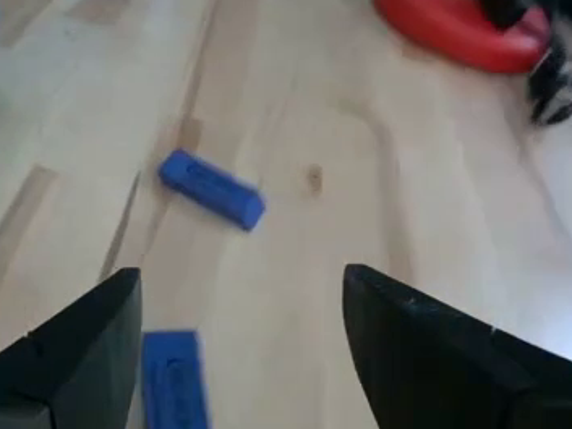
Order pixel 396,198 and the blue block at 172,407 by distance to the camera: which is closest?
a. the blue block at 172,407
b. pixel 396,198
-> a. the blue block at 172,407
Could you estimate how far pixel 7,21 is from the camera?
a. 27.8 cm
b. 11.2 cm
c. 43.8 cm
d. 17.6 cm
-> a. 27.8 cm
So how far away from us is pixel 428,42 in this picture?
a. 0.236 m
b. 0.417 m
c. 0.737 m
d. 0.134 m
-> b. 0.417 m
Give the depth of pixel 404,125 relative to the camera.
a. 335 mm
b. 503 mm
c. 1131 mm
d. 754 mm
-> a. 335 mm
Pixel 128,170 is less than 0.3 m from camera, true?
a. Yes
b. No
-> a. Yes
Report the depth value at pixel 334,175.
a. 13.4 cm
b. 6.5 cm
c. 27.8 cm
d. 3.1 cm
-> c. 27.8 cm
